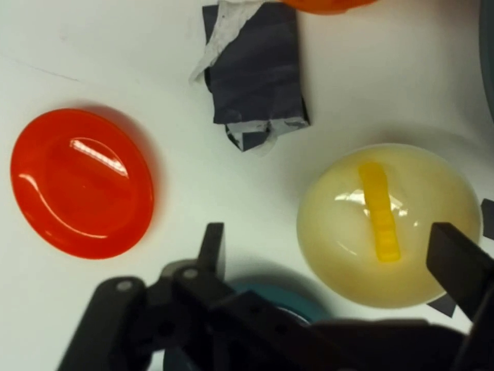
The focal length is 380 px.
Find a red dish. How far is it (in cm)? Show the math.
Pixel: (82, 183)
Opposite edges: (25, 127), (139, 240)
Apparent size = √((139 - 25)² + (240 - 127)²) = 161 px
True size ≈ 9.7 cm
Distance = focal length × true size / apparent size = 380 × 9.7 / 161 = 22.9 cm
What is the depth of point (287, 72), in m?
0.198
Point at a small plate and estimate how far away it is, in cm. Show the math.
Pixel: (332, 257)
Opposite edges: (338, 294), (437, 155)
Apparent size = √((437 - 338)² + (294 - 155)²) = 171 px
True size ≈ 8.1 cm
Distance = focal length × true size / apparent size = 380 × 8.1 / 171 = 18.0 cm
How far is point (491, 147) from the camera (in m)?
0.193
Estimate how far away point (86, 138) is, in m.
0.228
